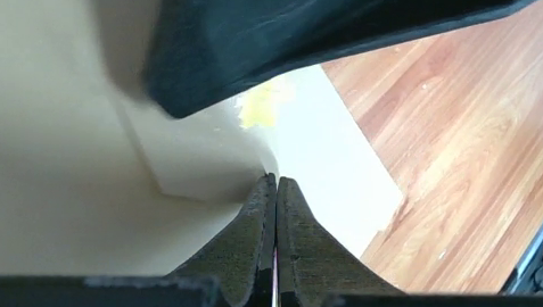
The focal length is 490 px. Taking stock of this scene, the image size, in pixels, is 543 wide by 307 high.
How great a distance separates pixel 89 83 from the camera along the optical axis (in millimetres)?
106

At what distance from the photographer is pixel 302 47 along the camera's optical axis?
0.103m

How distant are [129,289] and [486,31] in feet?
0.767

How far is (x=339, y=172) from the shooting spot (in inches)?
7.17

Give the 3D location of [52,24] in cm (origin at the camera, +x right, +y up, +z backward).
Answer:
(-4.3, 2.6, -9.6)

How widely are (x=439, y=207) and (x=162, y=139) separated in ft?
0.592

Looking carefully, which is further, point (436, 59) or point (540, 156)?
point (540, 156)

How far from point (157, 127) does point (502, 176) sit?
25.9 centimetres

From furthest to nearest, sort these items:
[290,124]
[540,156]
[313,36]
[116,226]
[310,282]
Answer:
[540,156] > [290,124] > [116,226] > [313,36] > [310,282]

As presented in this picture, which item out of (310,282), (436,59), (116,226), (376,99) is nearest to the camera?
(310,282)

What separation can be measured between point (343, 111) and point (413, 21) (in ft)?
0.247

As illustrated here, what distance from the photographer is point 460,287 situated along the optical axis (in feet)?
1.065

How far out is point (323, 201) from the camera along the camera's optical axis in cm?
18.1

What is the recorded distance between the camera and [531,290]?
0.467 m

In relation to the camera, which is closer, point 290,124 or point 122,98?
point 122,98

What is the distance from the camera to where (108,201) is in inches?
4.70

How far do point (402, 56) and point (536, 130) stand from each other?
0.636 ft

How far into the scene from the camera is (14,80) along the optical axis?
9.5 cm

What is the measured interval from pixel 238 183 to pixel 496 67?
0.171 meters

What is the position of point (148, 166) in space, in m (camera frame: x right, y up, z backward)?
(-0.031, -0.003, -0.124)

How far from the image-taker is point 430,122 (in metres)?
0.220

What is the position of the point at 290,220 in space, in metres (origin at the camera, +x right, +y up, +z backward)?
(0.004, -0.014, -0.106)
